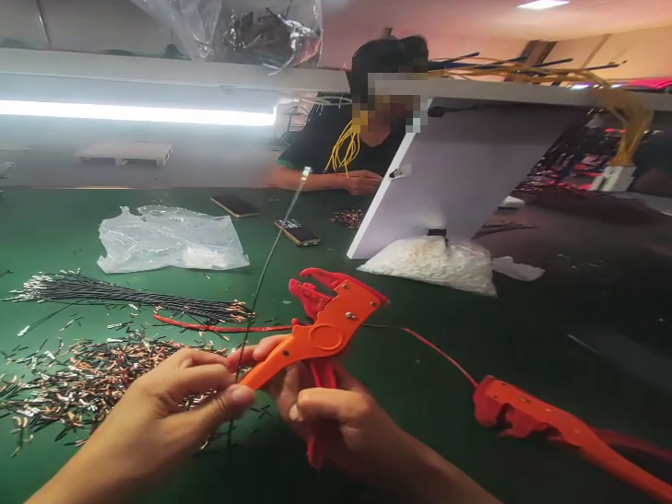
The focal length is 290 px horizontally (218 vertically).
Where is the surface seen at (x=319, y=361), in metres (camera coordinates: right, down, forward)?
(-0.013, 0.107, 0.226)

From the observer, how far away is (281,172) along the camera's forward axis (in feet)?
3.135

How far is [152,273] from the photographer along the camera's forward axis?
41.7cm

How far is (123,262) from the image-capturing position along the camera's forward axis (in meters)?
0.391

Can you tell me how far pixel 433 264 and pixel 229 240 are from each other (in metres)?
0.349

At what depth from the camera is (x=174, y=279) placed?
0.417 metres

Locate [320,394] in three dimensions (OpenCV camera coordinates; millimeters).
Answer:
(-12, 127, 206)

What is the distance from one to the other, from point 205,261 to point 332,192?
63.1 centimetres

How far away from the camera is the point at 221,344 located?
1.093 feet

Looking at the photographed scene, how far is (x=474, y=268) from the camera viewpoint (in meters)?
0.555

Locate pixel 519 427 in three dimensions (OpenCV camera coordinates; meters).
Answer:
(0.157, 0.214, 0.348)

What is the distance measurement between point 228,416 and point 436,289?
19.07 inches

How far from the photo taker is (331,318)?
0.235 metres

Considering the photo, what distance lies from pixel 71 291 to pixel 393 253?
519 mm

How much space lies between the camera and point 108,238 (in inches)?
16.06

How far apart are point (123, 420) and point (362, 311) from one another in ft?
0.589

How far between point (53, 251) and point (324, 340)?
20.34 inches

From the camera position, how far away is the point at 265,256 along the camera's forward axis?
0.541 meters
